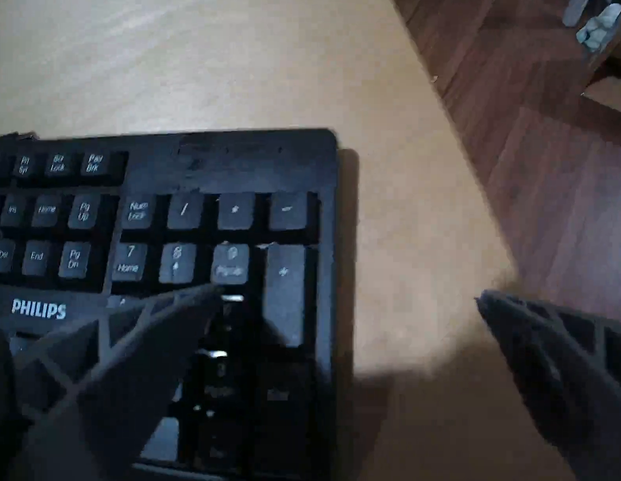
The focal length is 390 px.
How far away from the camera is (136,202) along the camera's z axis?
0.15 metres

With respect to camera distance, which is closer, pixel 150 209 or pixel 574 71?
pixel 150 209

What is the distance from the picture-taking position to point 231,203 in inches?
5.75

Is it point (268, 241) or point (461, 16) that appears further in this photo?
point (461, 16)

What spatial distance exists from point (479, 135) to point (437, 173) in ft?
3.02

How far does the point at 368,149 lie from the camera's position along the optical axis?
17.1 cm

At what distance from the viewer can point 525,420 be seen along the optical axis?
13.3 centimetres

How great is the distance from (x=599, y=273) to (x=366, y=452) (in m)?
0.95

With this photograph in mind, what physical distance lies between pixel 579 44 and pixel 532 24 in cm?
16.3

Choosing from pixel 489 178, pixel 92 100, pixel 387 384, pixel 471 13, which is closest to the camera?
pixel 387 384

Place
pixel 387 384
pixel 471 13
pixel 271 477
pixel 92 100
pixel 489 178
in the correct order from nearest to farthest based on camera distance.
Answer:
1. pixel 271 477
2. pixel 387 384
3. pixel 92 100
4. pixel 489 178
5. pixel 471 13

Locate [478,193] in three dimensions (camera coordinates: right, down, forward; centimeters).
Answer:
(7.3, -1.9, 15.8)

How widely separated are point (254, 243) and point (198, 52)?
126 millimetres

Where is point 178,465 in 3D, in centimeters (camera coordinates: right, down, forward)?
(-4.4, 7.4, 12.7)

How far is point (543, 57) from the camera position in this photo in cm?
99.0

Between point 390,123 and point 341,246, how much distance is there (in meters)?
0.06

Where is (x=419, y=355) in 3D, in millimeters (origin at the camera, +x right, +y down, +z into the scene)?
(41, 44, 145)

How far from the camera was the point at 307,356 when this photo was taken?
0.438ft

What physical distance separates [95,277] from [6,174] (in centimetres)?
7.3

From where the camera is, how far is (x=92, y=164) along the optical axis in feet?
0.52

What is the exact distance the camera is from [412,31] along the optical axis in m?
1.09

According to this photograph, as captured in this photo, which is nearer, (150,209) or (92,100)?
(150,209)

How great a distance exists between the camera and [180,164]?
0.16 meters
